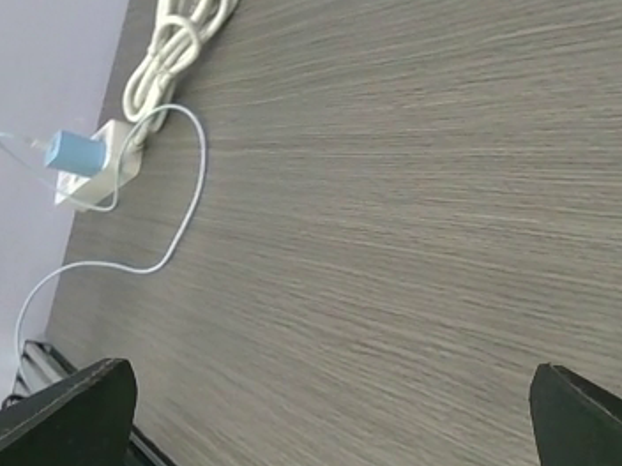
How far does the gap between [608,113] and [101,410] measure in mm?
215

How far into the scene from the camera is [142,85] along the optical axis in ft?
2.014

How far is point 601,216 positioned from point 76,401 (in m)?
0.201

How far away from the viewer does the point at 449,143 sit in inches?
12.87

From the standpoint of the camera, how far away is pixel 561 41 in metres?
0.287

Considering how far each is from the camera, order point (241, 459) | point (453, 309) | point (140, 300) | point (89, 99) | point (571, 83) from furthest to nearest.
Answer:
1. point (89, 99)
2. point (140, 300)
3. point (241, 459)
4. point (453, 309)
5. point (571, 83)

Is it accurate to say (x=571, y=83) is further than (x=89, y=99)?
No

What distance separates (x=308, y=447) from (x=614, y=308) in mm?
186

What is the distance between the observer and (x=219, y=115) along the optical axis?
0.542 meters

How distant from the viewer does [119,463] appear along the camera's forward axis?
0.455 feet

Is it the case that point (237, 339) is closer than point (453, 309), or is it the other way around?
point (453, 309)

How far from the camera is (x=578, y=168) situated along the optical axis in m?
0.265

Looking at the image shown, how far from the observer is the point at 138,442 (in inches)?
21.03

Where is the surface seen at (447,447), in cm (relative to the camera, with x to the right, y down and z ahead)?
(5.8, 9.1, 28.3)

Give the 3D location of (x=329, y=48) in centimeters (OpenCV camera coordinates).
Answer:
(1.2, -11.3, 43.5)

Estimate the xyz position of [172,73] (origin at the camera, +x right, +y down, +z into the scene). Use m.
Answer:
(-0.115, -0.132, 0.593)

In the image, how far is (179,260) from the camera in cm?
54.5

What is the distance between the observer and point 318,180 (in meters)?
0.411

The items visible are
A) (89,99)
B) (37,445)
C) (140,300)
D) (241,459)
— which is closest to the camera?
(37,445)

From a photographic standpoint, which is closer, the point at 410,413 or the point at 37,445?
the point at 37,445

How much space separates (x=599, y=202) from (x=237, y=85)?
333 mm

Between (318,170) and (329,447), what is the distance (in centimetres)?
16.1

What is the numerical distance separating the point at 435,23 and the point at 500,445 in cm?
21.1
